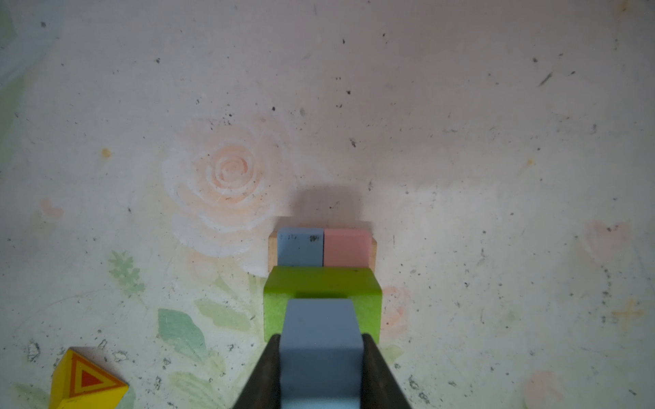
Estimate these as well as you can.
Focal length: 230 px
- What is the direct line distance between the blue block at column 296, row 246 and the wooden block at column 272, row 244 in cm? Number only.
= 2.3
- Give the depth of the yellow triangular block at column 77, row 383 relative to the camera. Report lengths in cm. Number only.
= 17.2
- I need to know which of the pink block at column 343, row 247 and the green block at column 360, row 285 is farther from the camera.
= pink block
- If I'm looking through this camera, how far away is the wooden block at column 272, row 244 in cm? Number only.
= 15.5
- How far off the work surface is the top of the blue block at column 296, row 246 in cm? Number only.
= 3.0
